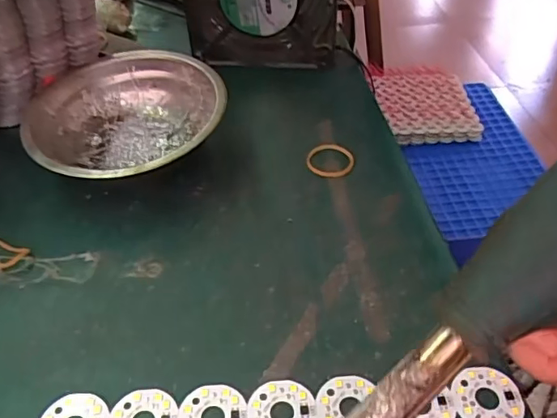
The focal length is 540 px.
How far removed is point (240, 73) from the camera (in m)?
0.453

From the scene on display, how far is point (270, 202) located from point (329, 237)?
0.045 m

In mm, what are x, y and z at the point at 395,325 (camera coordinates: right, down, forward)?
(59, 59, 270)

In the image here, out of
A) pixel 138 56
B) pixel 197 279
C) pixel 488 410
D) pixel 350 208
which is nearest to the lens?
pixel 488 410

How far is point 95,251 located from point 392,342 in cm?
17.3

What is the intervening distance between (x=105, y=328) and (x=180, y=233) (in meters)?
0.072

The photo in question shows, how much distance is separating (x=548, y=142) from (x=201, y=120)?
179.3 cm

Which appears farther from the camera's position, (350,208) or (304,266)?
(350,208)

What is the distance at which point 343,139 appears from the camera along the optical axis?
37.9 centimetres

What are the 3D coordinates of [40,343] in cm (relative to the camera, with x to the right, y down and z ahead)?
(-12.0, 6.8, 27.0)

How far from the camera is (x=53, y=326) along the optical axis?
276 millimetres

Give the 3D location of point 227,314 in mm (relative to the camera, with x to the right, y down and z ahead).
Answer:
(-27, 54, 276)

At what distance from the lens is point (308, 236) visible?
31.5 cm

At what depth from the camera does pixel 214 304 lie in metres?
0.281

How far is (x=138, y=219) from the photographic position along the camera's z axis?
0.329 meters

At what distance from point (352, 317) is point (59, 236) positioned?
180 millimetres

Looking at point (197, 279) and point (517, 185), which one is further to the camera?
point (517, 185)

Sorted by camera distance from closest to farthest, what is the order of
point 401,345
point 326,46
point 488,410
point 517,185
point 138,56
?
point 488,410 → point 401,345 → point 138,56 → point 326,46 → point 517,185

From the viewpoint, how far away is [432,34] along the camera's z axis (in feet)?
8.073

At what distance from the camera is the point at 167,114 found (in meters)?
0.394

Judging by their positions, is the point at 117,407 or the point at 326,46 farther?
the point at 326,46

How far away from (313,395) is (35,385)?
0.430ft

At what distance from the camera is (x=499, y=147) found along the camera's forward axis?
3.700 feet
